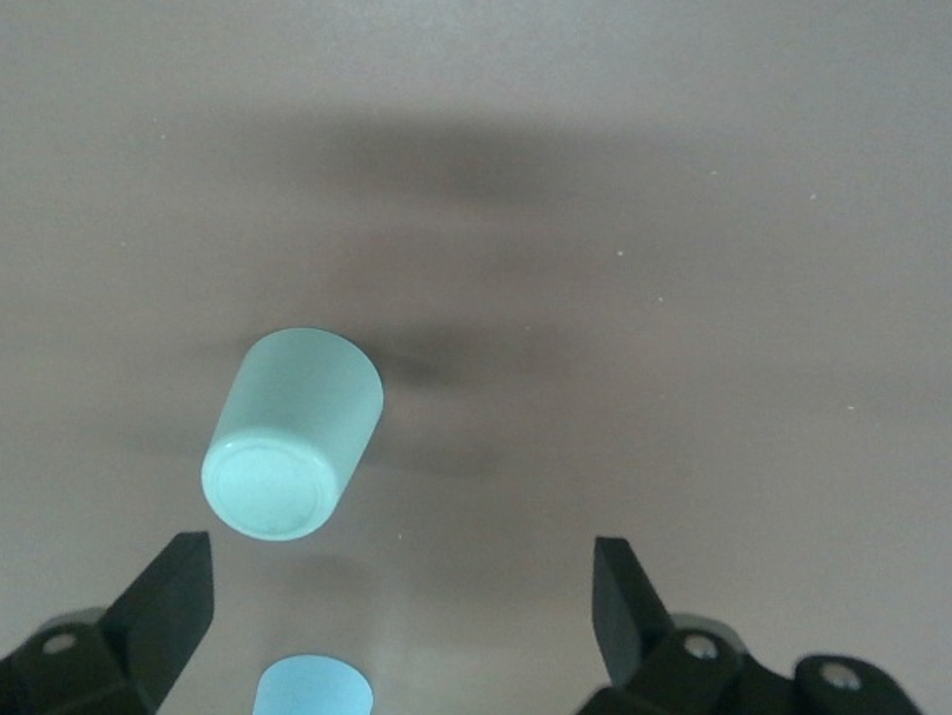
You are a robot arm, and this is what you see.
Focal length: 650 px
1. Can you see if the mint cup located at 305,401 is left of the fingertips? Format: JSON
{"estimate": true}
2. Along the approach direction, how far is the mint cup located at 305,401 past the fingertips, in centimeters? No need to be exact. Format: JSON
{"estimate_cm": 11}
